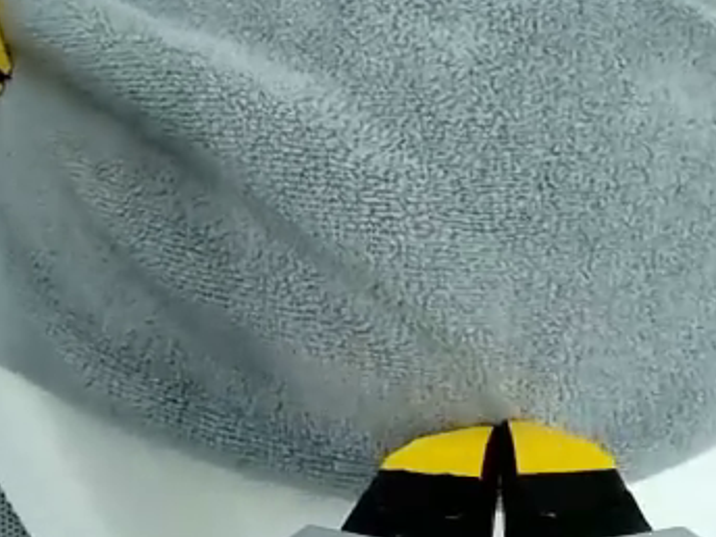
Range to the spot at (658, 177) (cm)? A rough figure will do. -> Approximately 10 cm
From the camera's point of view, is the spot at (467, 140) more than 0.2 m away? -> No
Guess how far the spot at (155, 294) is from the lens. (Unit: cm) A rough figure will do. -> Approximately 11 cm
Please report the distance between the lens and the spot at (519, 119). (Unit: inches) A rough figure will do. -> Approximately 4 in
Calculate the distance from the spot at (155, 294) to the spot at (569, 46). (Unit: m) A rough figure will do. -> Approximately 0.14 m
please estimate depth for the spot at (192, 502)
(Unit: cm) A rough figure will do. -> Approximately 12 cm
